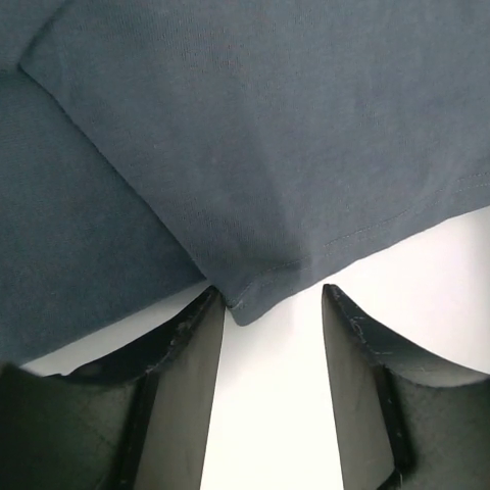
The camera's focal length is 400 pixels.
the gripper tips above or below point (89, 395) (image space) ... Above
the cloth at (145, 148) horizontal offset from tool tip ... Left by 37 mm
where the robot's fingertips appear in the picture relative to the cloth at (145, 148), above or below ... Below
